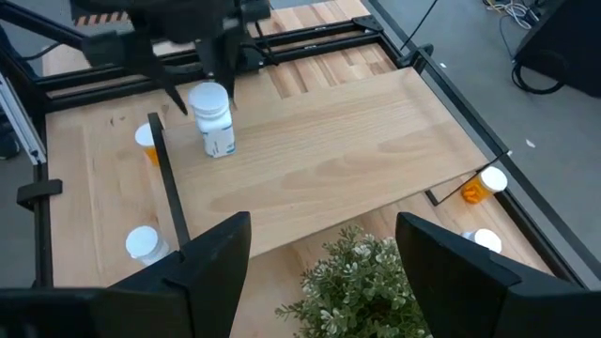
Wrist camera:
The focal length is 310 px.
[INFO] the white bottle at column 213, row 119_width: 4.0 cm.
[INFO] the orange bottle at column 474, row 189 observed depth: 53.0 cm.
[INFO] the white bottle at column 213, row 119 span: 9.1 cm.
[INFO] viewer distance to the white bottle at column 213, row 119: 32.6 cm.
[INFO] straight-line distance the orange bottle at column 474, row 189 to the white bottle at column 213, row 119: 45.7 cm.
